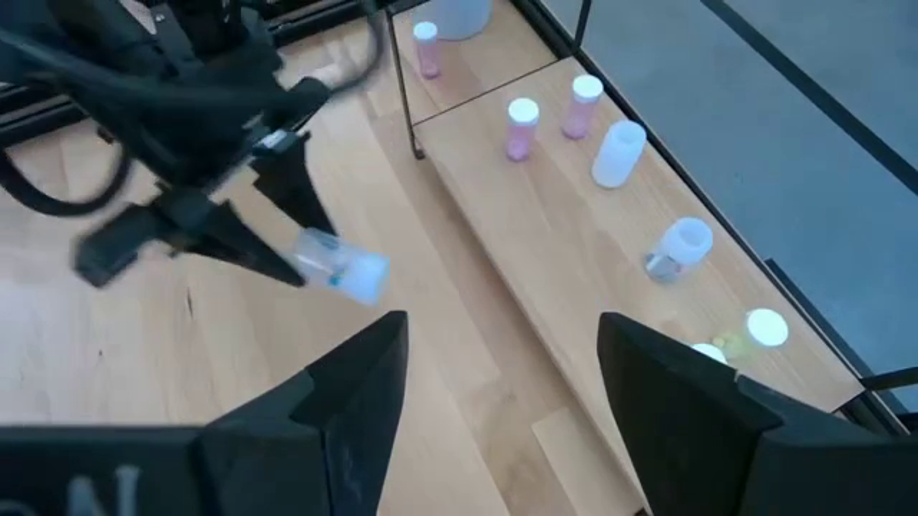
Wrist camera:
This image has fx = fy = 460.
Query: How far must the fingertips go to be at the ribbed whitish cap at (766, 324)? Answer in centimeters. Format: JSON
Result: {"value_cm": 29.6}
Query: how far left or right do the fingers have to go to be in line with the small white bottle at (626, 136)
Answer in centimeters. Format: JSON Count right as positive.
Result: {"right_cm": 13.3}
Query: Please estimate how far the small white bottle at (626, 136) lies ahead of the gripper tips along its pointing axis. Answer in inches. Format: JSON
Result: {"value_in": 11.8}
